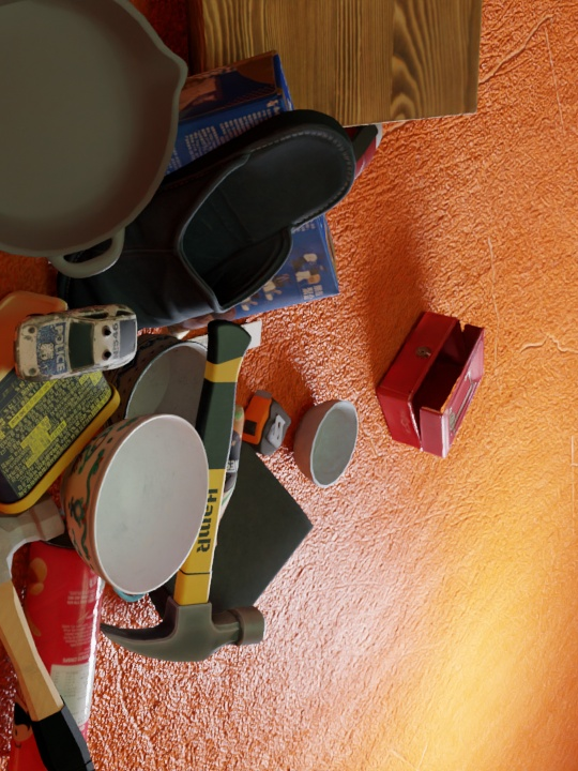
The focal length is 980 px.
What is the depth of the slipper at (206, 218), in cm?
73.4
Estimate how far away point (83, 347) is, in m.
0.682
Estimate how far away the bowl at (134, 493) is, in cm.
79.4
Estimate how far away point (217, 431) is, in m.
0.862
